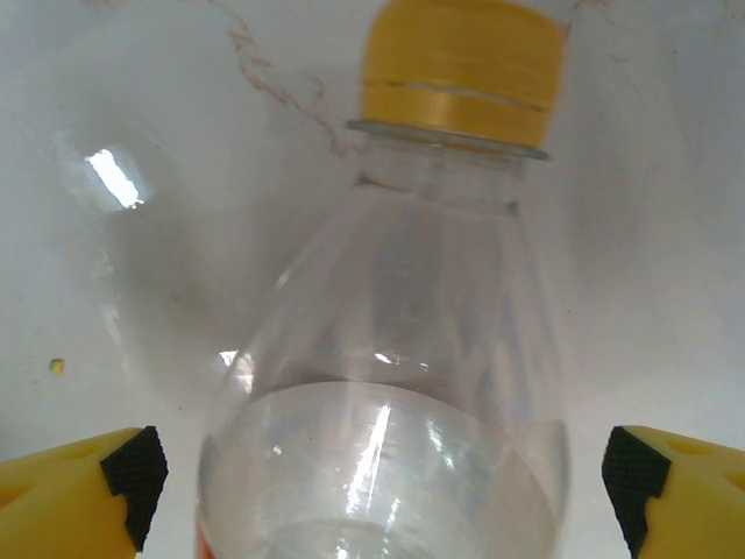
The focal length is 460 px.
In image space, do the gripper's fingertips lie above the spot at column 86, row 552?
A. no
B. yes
B.
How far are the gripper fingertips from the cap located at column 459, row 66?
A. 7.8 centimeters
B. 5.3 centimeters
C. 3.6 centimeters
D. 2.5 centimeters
A.
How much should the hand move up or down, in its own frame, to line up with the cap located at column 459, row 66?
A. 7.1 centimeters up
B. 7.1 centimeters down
A.
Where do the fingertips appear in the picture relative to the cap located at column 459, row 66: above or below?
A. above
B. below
B.
